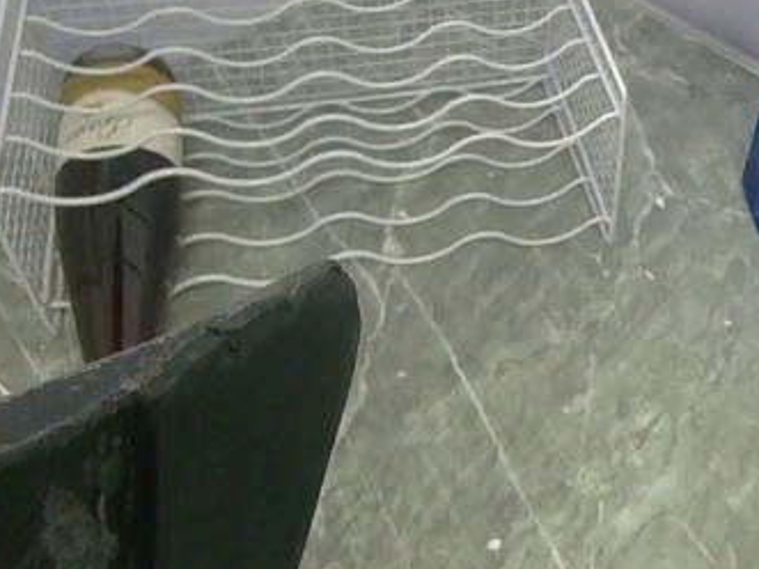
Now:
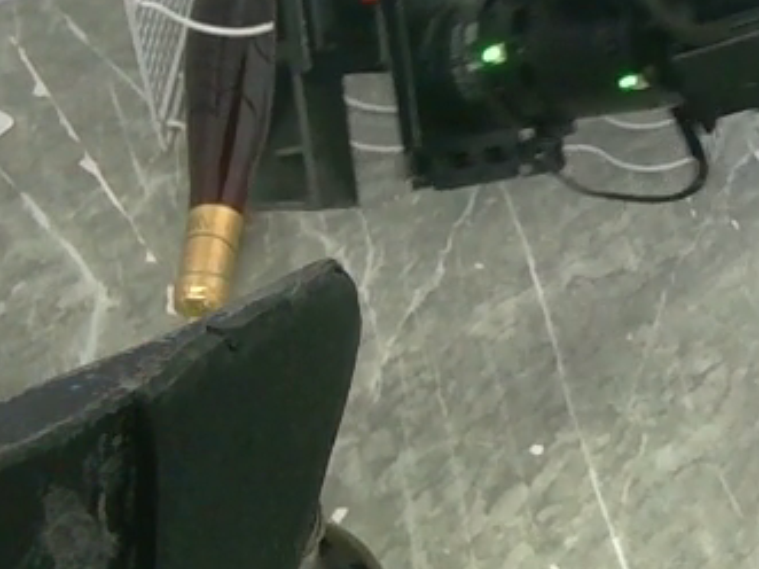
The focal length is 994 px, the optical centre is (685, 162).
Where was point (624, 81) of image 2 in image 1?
moved
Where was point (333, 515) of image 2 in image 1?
out of view
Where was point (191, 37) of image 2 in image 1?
[60, 214]
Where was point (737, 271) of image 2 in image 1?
[660, 320]
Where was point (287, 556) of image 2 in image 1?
on the gripper
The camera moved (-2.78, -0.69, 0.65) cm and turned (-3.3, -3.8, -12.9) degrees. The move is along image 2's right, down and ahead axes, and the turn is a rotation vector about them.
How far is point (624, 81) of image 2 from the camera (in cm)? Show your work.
In image 1: it moved, so can't triangulate
Estimated depth ≈ 34.6 cm
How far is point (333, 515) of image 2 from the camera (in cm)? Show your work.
In image 1: out of view, so can't triangulate
Estimated depth ≈ 52.4 cm
